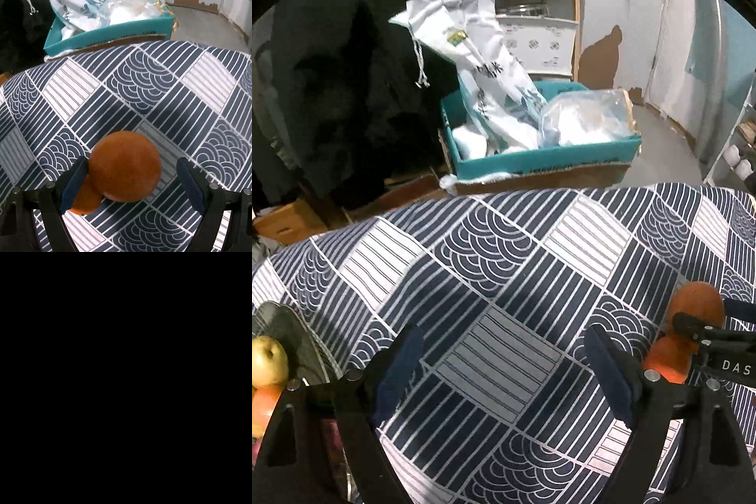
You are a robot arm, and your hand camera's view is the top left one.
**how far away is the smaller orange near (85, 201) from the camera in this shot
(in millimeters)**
Depth: 104 mm.

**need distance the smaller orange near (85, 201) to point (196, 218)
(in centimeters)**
Looks like 12.9 cm.

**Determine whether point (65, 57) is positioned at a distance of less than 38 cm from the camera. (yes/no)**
yes

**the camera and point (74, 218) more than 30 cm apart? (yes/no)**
no

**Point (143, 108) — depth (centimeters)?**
About 15.8 cm from the camera.

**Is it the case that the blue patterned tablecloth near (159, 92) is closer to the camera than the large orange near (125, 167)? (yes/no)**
no

